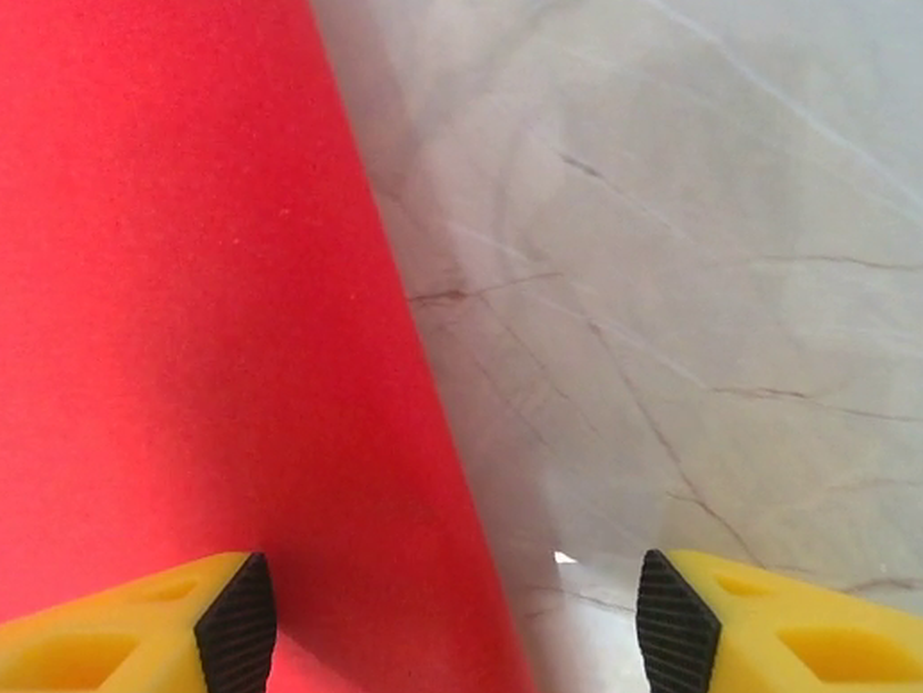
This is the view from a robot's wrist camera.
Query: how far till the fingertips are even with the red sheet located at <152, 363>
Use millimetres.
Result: 15 mm.
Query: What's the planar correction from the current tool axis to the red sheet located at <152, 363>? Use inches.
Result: Left: 1.6 in and up: 1.0 in.
